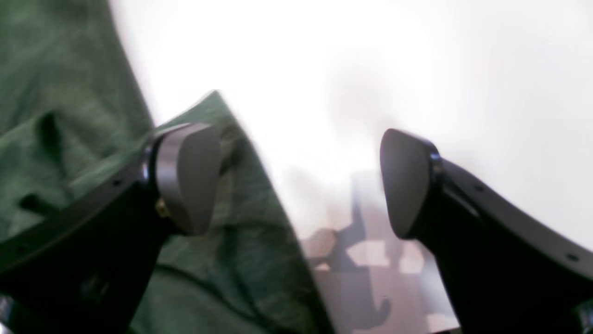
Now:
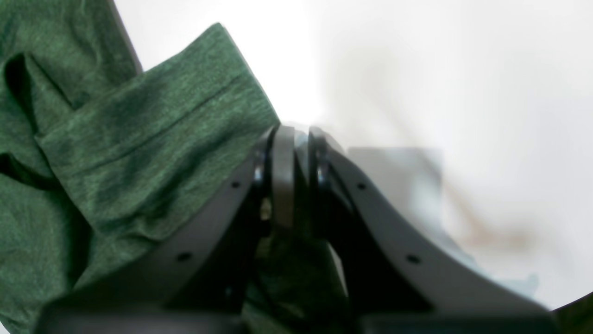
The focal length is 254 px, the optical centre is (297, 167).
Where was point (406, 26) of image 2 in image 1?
[363, 88]
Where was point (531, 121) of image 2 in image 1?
[464, 158]
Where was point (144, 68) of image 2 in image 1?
[157, 124]
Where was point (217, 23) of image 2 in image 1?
[215, 90]
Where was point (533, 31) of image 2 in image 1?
[457, 91]
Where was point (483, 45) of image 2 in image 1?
[421, 101]
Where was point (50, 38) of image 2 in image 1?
[83, 101]
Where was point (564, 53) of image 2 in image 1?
[483, 106]
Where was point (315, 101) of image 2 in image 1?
[295, 145]
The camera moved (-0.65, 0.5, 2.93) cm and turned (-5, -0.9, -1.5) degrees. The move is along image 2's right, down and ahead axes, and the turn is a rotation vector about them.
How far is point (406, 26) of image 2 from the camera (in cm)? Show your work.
In image 1: (363, 88)
Lens distortion: small
Without the rotation = (363, 88) rotated by (5, 0.9, 1.5) degrees = (372, 64)
Parallax in y = 64 - 26 = 38 px
Pixels from centre = 64 - 167 = -103 px
Depth = (focal length * move down - pixels from centre * move ahead) / parallax = (254 * 0.5 - (-103) * 2.93) / 38 = (127 - (-301.79)) / 38 = 428.79 / 38 = 11.3 cm
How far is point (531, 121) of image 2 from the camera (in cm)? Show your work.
In image 1: (464, 158)
Lens distortion: small
Without the rotation = (464, 158) rotated by (5, 0.9, 1.5) degrees = (471, 140)
Parallax in x = 471 - 531 = -60 px
Pixels from centre = 471 - 297 = 174 px
Depth = (focal length * move right - pixels from centre * move ahead) / parallax = (254 * (-0.65) - 174 * 2.93) / (-60) = (-165.1 - 509.82) / (-60) = -674.92 / (-60) = 11.2 cm
